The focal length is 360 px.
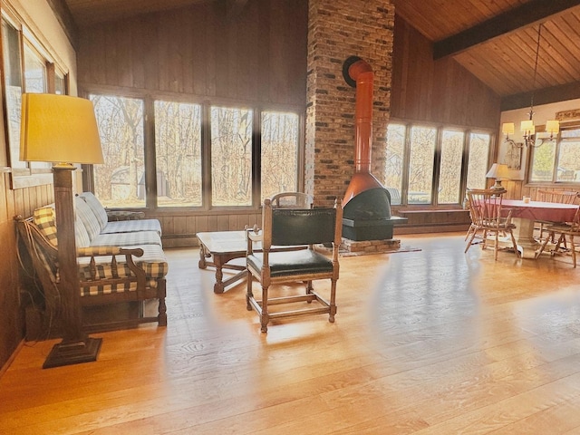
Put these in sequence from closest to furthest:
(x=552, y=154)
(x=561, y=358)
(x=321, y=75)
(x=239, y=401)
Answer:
1. (x=239, y=401)
2. (x=561, y=358)
3. (x=321, y=75)
4. (x=552, y=154)

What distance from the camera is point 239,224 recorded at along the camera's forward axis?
560 centimetres

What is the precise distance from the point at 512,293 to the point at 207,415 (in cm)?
311

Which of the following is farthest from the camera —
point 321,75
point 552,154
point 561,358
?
point 552,154

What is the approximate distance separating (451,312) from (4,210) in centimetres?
324

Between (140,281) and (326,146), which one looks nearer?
(140,281)

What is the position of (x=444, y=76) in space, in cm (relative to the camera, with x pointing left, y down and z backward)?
(-290, -265, -673)

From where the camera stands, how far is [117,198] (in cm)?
499

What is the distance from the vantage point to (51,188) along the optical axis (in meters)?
3.20

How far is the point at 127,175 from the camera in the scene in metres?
4.99

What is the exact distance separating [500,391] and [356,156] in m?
3.88

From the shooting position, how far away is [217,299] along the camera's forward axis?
3.15 meters

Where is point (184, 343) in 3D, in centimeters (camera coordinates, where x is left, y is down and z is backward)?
(69, 82, -235)

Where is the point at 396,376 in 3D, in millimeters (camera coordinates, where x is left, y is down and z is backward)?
(-598, 893, -2010)

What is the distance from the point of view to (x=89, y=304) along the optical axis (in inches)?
97.9

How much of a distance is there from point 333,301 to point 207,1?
177 inches

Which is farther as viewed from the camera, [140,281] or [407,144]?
[407,144]

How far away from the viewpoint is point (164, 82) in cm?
495

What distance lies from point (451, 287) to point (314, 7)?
4302 millimetres

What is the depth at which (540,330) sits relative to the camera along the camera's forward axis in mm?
2648

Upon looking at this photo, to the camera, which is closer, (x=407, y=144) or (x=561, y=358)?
(x=561, y=358)

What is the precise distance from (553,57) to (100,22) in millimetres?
6837

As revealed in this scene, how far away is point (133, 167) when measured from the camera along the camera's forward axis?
197 inches
